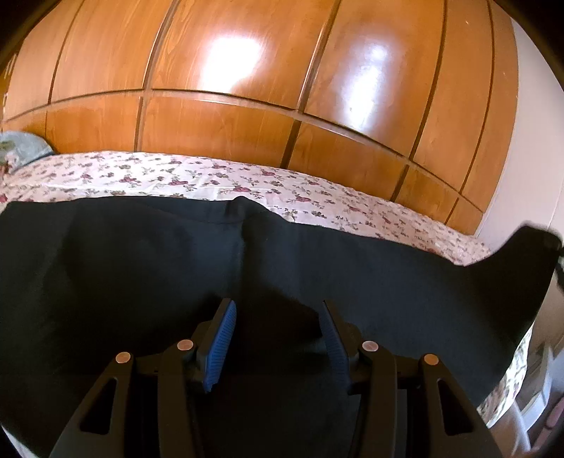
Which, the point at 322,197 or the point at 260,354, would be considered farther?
the point at 322,197

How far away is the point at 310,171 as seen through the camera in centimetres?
54.8

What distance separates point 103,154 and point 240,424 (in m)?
0.549

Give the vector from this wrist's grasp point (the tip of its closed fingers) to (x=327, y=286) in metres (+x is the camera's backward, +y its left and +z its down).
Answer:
(-0.020, -0.036, -0.005)

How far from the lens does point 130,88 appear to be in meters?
0.333

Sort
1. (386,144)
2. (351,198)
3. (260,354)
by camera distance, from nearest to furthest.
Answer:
(260,354)
(351,198)
(386,144)

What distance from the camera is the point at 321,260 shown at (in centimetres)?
17.0

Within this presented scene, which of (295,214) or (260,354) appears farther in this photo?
(295,214)

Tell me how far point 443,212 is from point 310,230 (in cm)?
85.8

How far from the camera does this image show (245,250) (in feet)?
0.528

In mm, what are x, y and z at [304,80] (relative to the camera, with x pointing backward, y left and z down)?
(-407, -64, -392)

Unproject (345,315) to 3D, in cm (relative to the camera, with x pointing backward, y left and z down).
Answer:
(-13.5, -4.6, 4.7)

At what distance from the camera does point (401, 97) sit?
439 millimetres

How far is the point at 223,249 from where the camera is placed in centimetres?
15.4

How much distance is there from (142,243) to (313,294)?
0.123 m

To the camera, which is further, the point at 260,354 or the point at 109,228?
the point at 109,228

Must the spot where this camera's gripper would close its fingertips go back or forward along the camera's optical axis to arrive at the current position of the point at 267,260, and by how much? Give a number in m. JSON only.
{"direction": "forward", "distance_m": 0.024}

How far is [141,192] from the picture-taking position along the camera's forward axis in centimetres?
24.5

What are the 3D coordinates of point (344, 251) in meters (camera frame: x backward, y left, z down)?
(-0.184, -0.059, 0.006)

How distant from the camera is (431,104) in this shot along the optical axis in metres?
0.447

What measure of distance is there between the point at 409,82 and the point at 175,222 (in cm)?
69.8

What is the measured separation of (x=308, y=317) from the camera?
0.416 ft

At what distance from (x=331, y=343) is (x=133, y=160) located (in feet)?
1.508

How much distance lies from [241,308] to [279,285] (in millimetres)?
31

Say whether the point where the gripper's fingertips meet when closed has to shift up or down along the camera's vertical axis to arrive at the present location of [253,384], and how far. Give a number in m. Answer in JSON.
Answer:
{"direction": "down", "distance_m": 0.034}

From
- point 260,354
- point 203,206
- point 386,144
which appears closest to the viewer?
point 260,354

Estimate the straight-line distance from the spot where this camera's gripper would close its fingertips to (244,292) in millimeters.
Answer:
21
